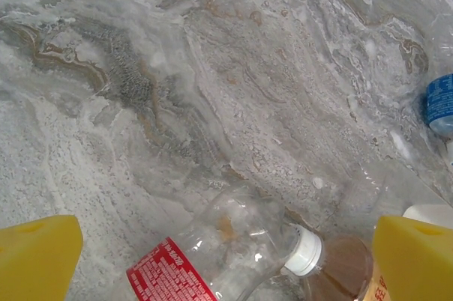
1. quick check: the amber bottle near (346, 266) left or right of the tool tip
Right
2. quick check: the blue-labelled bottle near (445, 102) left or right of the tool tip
Right
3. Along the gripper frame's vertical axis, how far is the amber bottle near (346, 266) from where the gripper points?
104 mm down
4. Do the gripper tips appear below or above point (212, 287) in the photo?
Above
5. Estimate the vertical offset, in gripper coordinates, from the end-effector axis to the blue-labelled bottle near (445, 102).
38 mm down
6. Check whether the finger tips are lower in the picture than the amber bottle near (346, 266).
No
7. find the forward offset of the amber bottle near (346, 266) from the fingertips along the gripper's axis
69 mm
